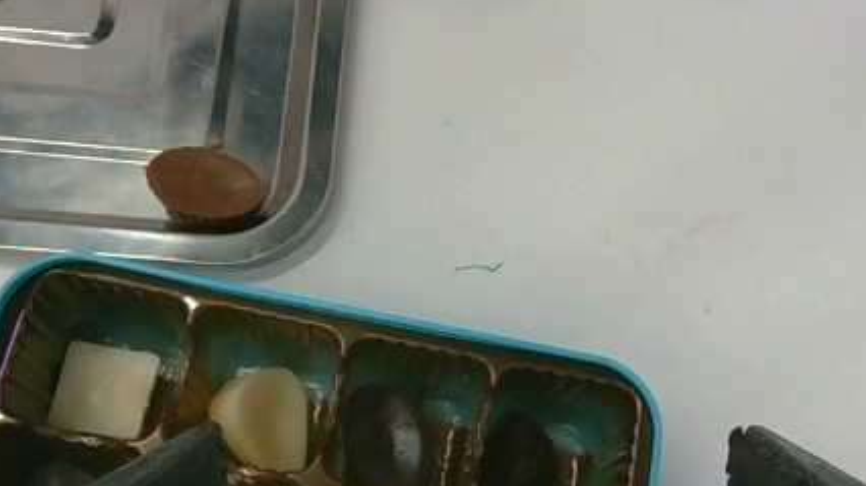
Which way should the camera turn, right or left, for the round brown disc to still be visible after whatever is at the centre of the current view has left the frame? left
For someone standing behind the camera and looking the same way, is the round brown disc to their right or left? left
